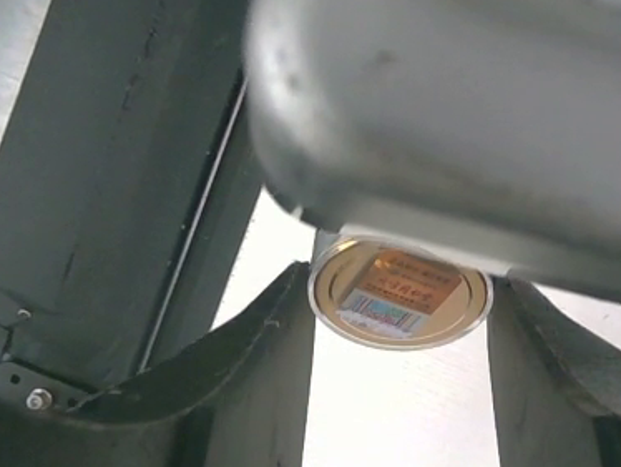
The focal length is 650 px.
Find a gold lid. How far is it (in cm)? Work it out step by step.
Location: (391, 298)
Endpoints: (311, 276), (481, 320)
Size in the image = √((481 − 311)² + (320 − 276)²) = 176 px
Actual size ≈ 3.9 cm
Depth = focal length × actual size ÷ size in the image = 650 × 3.9 ÷ 176 = 14.4 cm
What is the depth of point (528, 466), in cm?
10.2
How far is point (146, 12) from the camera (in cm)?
39.6
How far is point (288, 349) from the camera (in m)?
0.111
